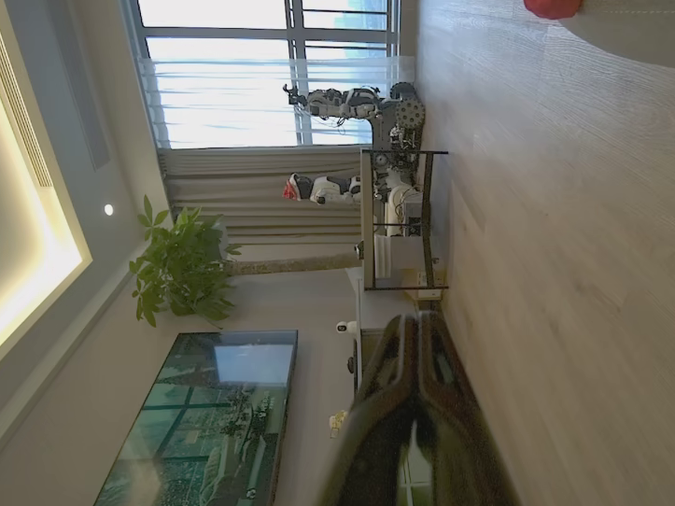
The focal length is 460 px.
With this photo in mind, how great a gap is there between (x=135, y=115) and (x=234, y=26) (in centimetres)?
104.5

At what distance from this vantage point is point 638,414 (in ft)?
2.53

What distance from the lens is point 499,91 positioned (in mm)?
1495

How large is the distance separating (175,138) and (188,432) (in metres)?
2.44

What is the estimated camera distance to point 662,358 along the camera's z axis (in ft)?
2.27

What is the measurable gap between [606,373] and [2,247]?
3489 millimetres

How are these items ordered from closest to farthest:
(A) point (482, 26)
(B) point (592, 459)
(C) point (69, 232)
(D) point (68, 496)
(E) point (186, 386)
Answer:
1. (B) point (592, 459)
2. (A) point (482, 26)
3. (D) point (68, 496)
4. (E) point (186, 386)
5. (C) point (69, 232)

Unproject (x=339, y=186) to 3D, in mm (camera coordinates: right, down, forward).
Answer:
(20, -487, 3427)

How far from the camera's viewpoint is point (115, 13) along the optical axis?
11.671 ft

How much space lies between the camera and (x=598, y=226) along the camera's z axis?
884 mm

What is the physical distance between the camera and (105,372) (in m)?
3.19

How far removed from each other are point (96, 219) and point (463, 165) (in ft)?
9.59

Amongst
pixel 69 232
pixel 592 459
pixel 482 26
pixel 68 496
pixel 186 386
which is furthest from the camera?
pixel 69 232

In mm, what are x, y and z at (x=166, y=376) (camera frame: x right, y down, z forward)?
(-1029, 758, 3023)

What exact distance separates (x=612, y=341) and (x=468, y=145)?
1.32 meters

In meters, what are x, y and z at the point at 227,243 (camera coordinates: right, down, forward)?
(-0.895, -0.080, 4.031)

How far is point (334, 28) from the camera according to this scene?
3.66 meters

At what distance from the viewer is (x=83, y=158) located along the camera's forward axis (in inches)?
145.12

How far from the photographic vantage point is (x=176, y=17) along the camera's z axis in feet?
12.14

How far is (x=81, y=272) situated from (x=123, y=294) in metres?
0.36

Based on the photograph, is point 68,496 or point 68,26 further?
point 68,26

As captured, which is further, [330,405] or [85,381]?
[85,381]

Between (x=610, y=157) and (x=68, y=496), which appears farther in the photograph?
(x=68, y=496)
